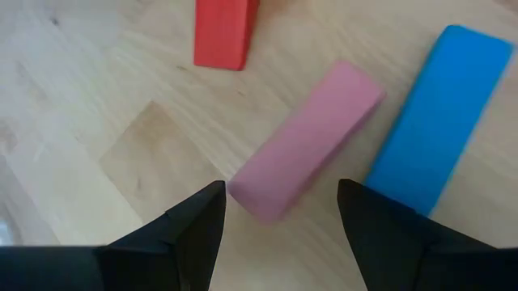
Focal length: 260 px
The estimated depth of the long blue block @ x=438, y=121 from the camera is 100mm.
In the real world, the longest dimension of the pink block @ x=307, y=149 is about 79mm.
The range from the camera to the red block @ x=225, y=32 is 133mm.
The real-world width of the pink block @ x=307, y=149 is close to 27mm.
